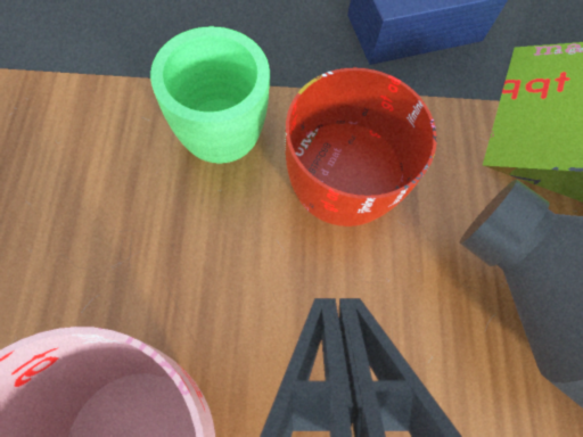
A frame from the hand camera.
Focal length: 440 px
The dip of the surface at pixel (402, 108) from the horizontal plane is 88°.
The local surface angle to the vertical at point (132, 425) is 90°.
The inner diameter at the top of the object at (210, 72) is 0.036 m.
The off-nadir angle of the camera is 22°.
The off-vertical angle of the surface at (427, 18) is 0°.
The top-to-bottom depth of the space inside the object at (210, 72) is 0.036 m.
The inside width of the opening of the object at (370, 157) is 0.054 m.
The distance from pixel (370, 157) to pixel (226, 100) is 0.073 m.
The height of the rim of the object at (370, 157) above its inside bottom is 0.033 m.
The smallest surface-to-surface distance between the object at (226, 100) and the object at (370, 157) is 0.011 m.
